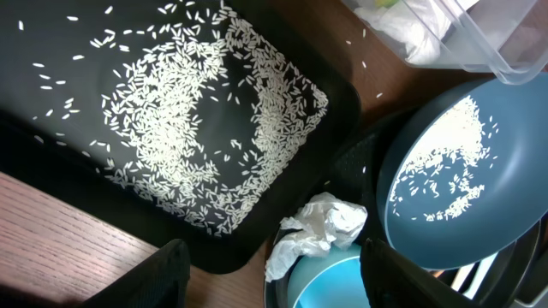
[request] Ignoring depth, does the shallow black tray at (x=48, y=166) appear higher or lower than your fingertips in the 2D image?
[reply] higher
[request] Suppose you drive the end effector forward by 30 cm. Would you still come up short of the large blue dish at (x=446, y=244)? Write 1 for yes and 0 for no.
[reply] 0
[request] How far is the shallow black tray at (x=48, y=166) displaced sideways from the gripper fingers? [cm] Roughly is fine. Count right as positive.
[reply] -16
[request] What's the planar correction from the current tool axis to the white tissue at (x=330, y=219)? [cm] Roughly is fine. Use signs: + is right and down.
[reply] (5, 9)
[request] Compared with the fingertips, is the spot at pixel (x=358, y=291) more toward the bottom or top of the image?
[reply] bottom
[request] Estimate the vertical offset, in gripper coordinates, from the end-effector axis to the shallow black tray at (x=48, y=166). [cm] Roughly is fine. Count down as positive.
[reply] 2
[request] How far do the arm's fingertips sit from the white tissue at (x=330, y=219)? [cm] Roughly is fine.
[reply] 16
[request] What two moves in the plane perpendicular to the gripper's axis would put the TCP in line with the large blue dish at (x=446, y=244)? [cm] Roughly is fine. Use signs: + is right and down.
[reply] (19, 15)
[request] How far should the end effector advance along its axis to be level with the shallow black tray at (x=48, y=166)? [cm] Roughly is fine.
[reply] 10
